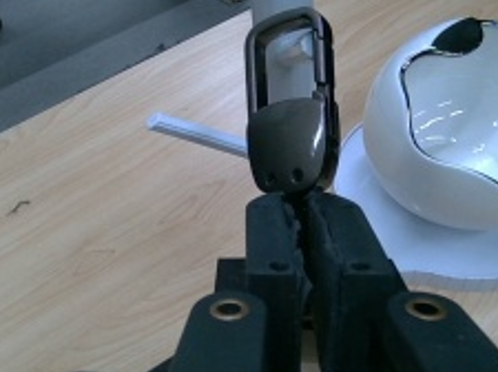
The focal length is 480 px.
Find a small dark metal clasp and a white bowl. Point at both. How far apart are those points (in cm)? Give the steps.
Small dark metal clasp: pixel (299, 176), depth: about 12.0 cm
White bowl: pixel (479, 111), depth: about 33.8 cm
Gap in the image plane: about 16.1 cm
Depth gap = 33.8 - 12.0 = 21.8 cm
Straight-line distance = sqrt(gap in the image plane^2 + depth gap^2) = sqrt(16.1^2 + 21.8^2) = 27.1 cm
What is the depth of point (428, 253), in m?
0.308
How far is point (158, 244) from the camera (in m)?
0.347
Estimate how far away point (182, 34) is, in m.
1.600
